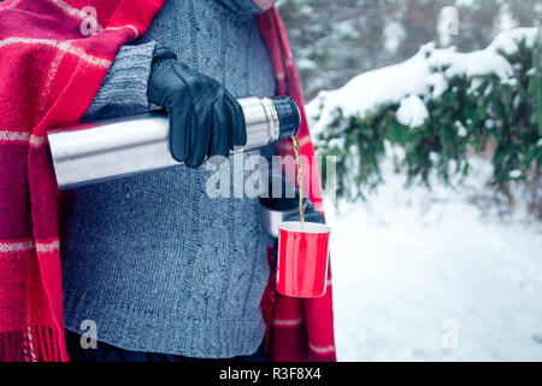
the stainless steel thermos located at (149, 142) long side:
0.29 meters.
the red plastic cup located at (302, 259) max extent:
0.10 meters.
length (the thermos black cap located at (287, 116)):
0.05 meters.
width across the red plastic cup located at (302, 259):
0.07 meters.
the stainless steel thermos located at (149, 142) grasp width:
0.06 meters.
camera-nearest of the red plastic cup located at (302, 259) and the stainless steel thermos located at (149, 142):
The stainless steel thermos.
